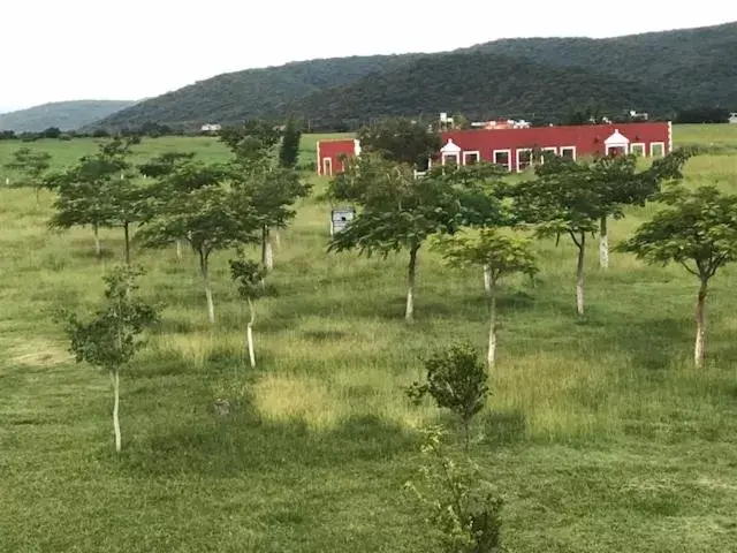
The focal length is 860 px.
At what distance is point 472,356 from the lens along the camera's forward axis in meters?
10.9

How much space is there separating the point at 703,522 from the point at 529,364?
6.73 meters

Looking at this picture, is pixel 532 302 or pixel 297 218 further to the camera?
pixel 297 218

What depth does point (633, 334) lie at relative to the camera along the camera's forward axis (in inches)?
764

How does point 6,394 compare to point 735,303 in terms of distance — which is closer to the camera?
point 6,394

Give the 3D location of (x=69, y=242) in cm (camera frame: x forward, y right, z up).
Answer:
(3466, -1201, 137)

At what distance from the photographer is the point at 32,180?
55.9m

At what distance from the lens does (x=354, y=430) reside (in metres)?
13.2

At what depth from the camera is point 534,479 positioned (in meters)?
11.2

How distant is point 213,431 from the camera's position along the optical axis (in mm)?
13164

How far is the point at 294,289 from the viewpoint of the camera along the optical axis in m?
25.6

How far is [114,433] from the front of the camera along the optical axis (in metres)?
13.2

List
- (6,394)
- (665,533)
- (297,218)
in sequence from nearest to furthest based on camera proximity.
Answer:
(665,533) → (6,394) → (297,218)

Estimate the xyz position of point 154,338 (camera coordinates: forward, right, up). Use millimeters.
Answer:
(19422, -4810, -1387)

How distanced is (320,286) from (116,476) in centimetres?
1456

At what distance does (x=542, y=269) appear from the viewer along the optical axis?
90.3 feet

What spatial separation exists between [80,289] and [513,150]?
38.2 metres

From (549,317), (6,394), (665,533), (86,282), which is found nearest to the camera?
(665,533)

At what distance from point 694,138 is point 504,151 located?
25.7 meters

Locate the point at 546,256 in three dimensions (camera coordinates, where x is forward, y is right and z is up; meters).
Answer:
(29.36, 6.06, 0.69)

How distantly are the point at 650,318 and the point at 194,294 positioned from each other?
40.9ft

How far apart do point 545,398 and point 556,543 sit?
5.02 metres
